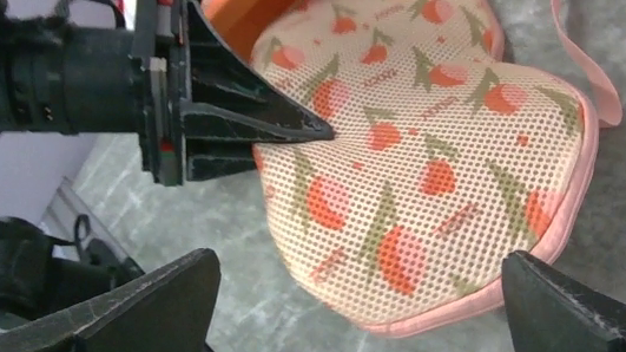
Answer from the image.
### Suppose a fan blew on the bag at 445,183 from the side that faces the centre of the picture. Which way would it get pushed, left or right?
Right

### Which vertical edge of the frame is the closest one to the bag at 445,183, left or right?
Right

